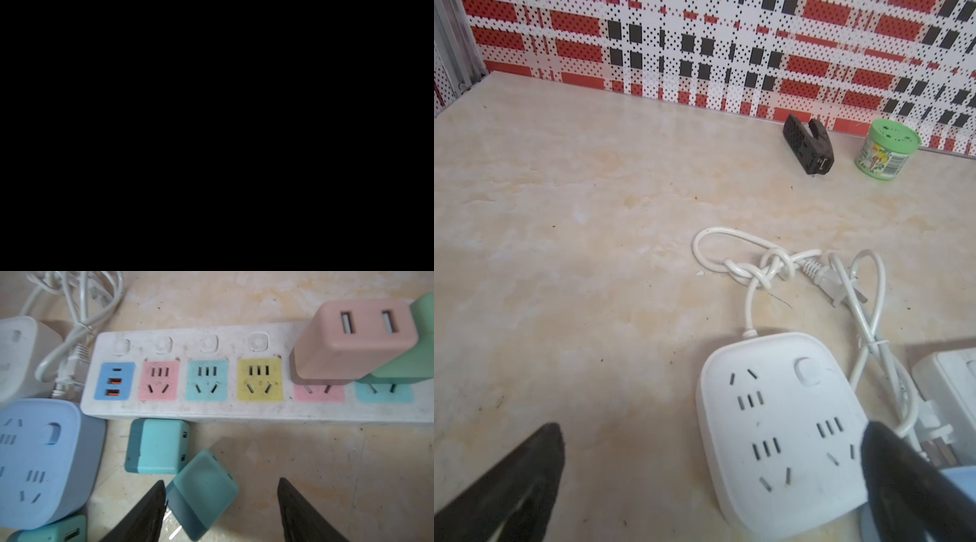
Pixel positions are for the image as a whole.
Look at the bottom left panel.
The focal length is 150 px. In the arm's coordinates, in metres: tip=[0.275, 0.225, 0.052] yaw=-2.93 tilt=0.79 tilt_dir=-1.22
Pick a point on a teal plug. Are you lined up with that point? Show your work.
Teal plug: at (202, 494)
Spot straight below the gripper: (221, 484)
Error right in the picture ≈ -0.015 m
Error up in the picture ≈ -0.006 m
Picture right, in the arm's axes = (cos(yaw), sin(yaw)) = (cos(-2.93), sin(-2.93)) = (-0.978, -0.210)
Picture up, in the arm's axes = (-sin(yaw), cos(yaw)) = (0.210, -0.978)
Move = error right × picture right + error up × picture up = -0.015 × (-0.978, -0.210) + (-0.006) × (0.210, -0.978) = (0.013, 0.009) m
Target = tip + move = (0.275, 0.225) + (0.013, 0.009) = (0.288, 0.234) m
Length of the move = √(0.013² + 0.009²) = 0.016 m
Lined up (within 0.02 m)? 0.016 < 0.02, so yes
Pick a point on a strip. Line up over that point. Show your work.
Strip: at (211, 409)
Spot straight below the gripper: (221, 484)
Error right in the picture ≈ -0.007 m
Error up in the picture ≈ 0.050 m
Picture right, in the arm's axes = (cos(yaw), sin(yaw)) = (cos(-2.93), sin(-2.93)) = (-0.978, -0.210)
Picture up, in the arm's axes = (-sin(yaw), cos(yaw)) = (0.210, -0.978)
Move = error right × picture right + error up × picture up = -0.007 × (-0.978, -0.210) + 0.050 × (0.210, -0.978) = (0.017, -0.047) m
Target = tip + move = (0.275, 0.225) + (0.017, -0.047) = (0.292, 0.178) m
Length of the move = √(0.017² + (-0.047)²) = 0.050 m
Lined up before moving (within 0.02 m)? 0.050 ≥ 0.02, so no
